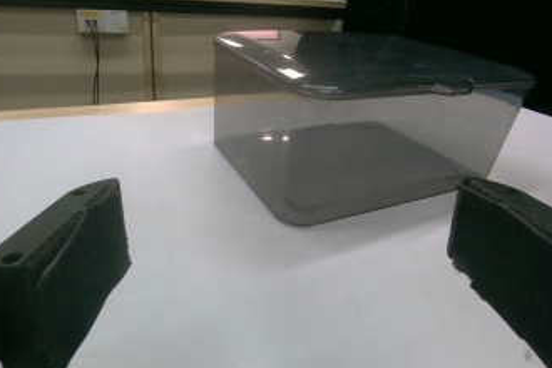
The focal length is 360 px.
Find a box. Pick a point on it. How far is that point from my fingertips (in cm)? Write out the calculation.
Where the fingertips would meet: at (282, 195), depth ≈ 11.4 cm
Box: at (365, 127), depth ≈ 23.6 cm
Forward = object depth - fingertip depth = 23.6 - 11.4 = 12.2 cm
Right of the fingertips ≈ 6.4 cm
Down from the fingertips ≈ -3.5 cm
Straight-line distance = √(forward² + right² + down²) = √(12.2² + 6.4² + (-3.5)²) = 14.2 cm
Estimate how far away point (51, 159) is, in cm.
31.1
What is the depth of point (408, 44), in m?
0.358
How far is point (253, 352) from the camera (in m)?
0.172
